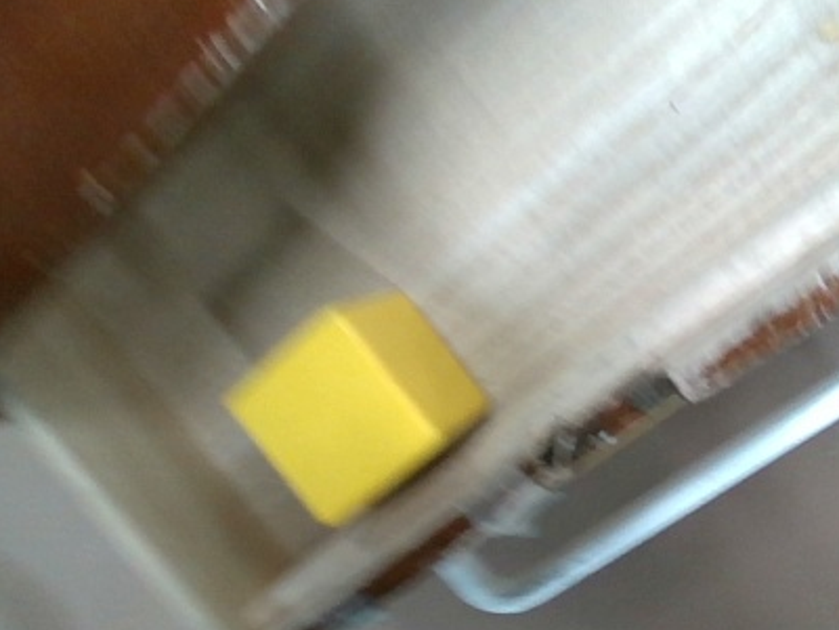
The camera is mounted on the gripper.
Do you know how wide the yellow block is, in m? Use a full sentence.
The physical width of the yellow block comes out to 0.063 m.
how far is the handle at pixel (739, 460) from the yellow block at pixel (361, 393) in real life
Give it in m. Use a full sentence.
Measured in 3D, the distance from the yellow block at pixel (361, 393) to the handle at pixel (739, 460) is 0.110 m.
